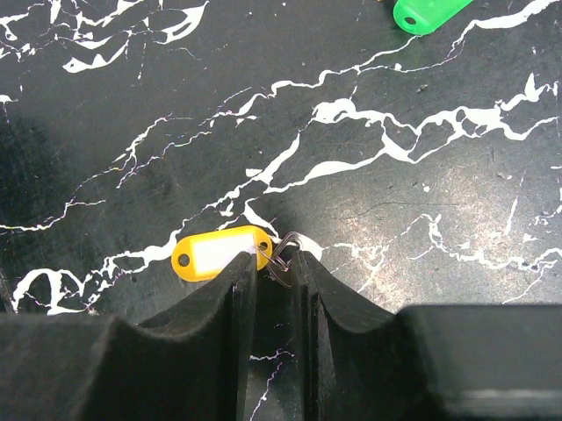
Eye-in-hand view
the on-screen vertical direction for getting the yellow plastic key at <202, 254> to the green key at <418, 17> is up
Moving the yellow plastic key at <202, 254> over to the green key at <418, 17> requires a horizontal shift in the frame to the right.
